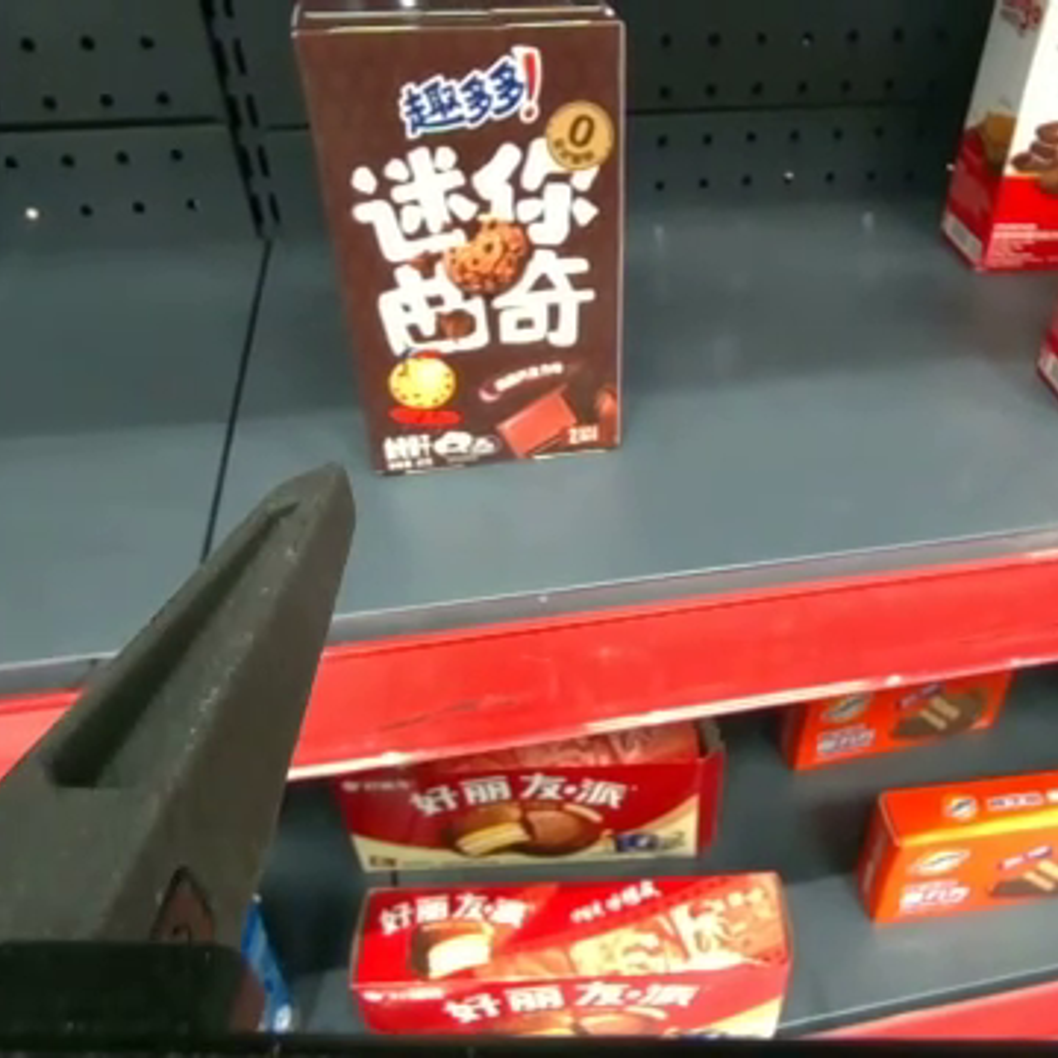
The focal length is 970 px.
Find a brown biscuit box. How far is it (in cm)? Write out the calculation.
Pixel: (465, 92)
Edge pixels: (333, 236), (621, 236)
Span in the image = 621 - 333 = 288 px
Real span ≈ 7.8 cm
Depth = focal length * real span / span in the image = 970 * 7.8 / 288 = 26.3 cm
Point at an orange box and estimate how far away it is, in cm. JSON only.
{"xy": [994, 841], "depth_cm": 51.8}
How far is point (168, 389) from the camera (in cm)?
35.7
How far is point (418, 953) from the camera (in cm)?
46.7
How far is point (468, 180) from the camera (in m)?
0.255
